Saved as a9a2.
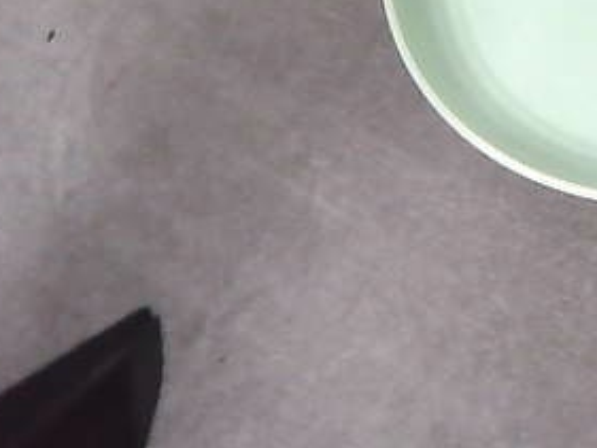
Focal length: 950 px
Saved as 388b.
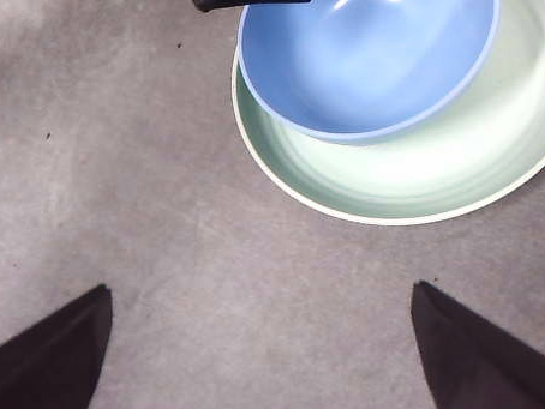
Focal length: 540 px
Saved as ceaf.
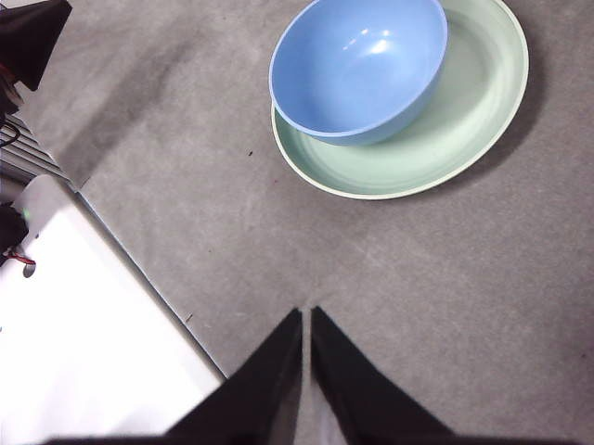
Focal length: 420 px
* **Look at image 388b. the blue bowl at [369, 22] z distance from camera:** 13.5 in
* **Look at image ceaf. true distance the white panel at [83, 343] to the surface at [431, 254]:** 12.8 in
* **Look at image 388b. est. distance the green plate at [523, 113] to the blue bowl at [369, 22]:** 4.3 in
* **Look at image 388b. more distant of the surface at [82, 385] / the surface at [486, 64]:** The surface at [486, 64]
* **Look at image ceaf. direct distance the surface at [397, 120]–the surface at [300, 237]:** 4.8 in
